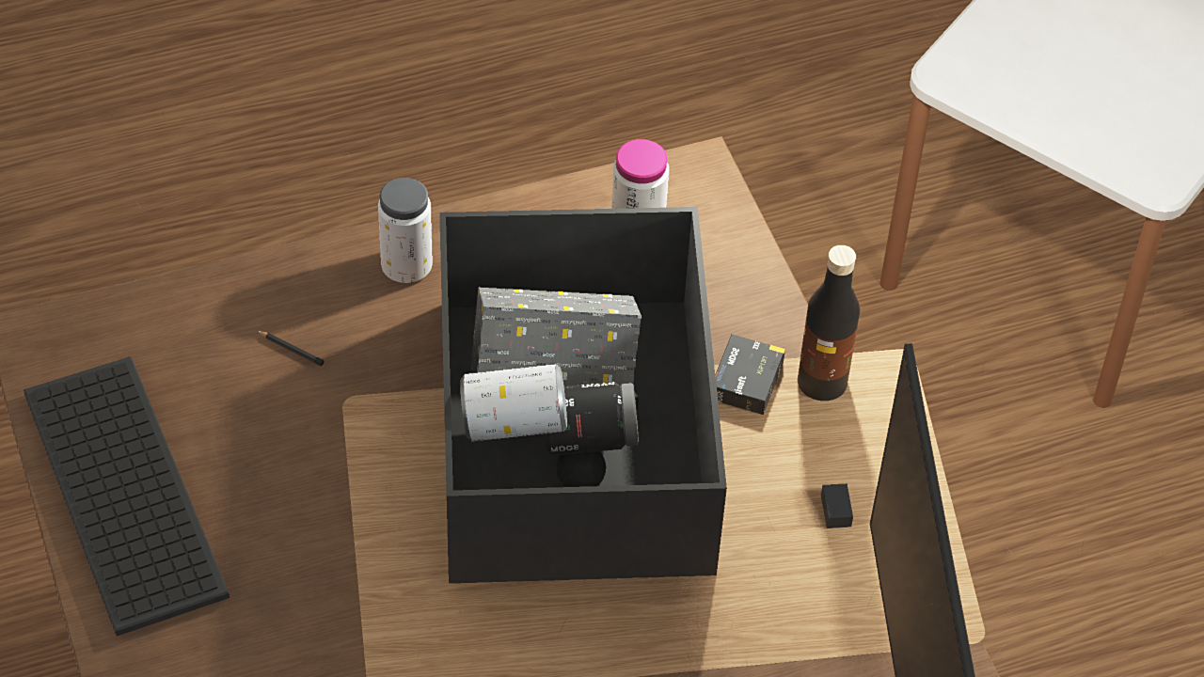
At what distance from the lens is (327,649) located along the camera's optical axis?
2.92 m

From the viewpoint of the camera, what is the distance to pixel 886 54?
4.48 m

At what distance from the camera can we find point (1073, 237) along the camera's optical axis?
4.24 meters

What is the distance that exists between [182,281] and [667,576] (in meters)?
0.71

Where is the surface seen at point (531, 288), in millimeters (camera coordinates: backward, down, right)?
(-3199, -60, -84)

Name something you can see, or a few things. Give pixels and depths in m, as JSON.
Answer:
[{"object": "box", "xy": [748, 373], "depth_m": 3.140}, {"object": "jar", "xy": [596, 419], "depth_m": 2.970}]

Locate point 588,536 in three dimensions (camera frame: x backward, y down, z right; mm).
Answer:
(-2920, 216, -15)

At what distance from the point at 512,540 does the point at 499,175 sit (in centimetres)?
145.3

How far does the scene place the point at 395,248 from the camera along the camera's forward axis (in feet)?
10.46

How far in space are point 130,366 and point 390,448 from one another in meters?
0.33

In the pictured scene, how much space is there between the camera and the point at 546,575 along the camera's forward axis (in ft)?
9.77

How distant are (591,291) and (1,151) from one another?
1.46m

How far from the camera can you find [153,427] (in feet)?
10.11

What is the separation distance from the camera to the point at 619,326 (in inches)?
119.08

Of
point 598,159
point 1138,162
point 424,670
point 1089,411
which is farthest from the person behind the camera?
point 598,159

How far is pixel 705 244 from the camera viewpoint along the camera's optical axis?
10.819 feet

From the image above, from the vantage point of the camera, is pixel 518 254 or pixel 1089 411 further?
pixel 1089 411

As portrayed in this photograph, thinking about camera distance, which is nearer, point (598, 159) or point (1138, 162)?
point (1138, 162)
